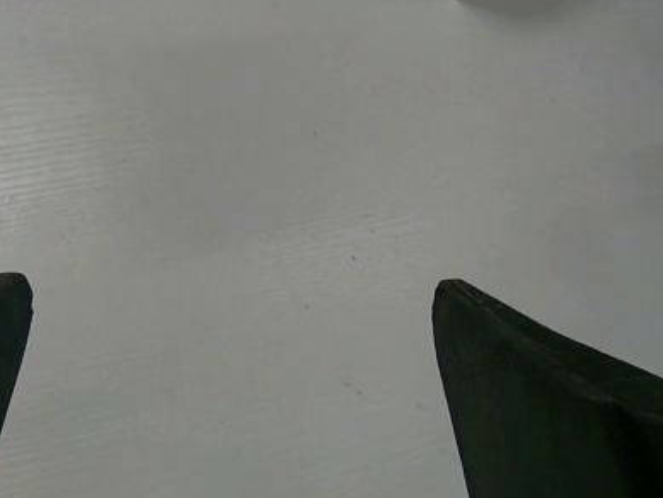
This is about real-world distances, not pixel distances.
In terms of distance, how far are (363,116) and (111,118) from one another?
5.76 inches

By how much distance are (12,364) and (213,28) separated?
280mm

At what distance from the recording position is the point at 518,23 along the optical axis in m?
0.449

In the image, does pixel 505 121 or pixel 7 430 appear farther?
pixel 505 121

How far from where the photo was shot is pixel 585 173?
0.446 meters

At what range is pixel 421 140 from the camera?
40.7cm

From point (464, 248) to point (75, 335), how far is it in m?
0.225

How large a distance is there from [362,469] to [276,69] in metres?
0.226

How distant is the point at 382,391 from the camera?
1.222 feet

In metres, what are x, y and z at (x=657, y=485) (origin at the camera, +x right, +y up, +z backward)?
(0.033, -0.024, -0.072)

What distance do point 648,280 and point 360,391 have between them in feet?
0.691

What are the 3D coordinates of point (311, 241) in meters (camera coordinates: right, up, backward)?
(-0.012, 0.005, -0.372)

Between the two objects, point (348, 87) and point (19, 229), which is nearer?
point (19, 229)

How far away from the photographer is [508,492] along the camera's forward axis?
111 mm

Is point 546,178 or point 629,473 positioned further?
point 546,178

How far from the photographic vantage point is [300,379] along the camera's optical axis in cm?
35.7

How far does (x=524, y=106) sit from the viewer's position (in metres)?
0.438

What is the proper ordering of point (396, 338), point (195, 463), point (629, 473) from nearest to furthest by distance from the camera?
point (629, 473), point (195, 463), point (396, 338)

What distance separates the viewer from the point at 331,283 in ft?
1.219

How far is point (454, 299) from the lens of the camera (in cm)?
13.8

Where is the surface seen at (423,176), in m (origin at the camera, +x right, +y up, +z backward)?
(0.054, 0.043, -0.403)

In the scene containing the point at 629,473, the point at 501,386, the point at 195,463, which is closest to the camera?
the point at 629,473

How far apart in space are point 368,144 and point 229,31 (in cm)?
10.4
